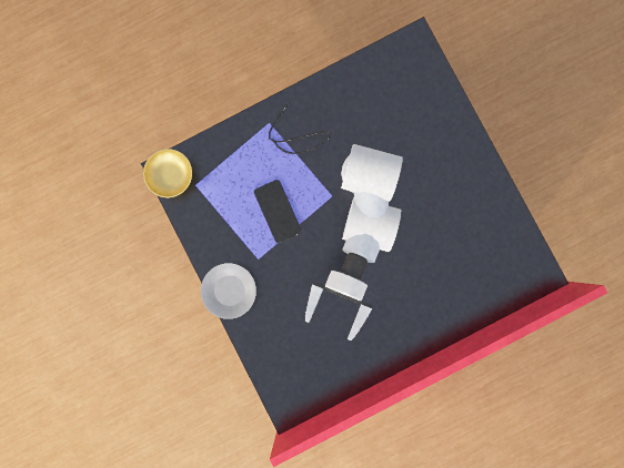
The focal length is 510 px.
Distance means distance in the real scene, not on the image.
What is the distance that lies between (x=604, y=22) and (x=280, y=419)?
1910mm

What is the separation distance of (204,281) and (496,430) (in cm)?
131.3

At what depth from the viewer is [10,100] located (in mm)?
2014

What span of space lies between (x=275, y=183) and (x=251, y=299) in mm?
309

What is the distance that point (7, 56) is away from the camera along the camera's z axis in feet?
6.63

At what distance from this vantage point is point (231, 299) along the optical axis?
1325mm

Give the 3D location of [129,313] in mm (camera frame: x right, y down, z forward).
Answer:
(-707, 307, 1972)

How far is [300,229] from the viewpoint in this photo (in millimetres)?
1325

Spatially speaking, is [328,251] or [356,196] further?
[328,251]

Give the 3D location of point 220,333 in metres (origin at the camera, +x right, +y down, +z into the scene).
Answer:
(-0.353, 0.383, 1.962)

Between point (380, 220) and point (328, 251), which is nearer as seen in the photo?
point (380, 220)

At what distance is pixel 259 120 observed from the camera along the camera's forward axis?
134.7 centimetres

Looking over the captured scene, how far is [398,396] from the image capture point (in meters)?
1.17

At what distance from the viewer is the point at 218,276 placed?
52.15 inches

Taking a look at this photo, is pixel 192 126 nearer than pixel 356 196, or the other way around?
pixel 356 196

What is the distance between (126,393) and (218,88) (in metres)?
1.24

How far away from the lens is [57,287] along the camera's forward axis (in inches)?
77.98

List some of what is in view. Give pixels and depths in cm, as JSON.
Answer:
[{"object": "plate", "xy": [228, 291], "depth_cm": 132.6}, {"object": "phone", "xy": [278, 211], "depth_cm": 132.8}, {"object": "bowl", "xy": [168, 173], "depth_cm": 134.2}]
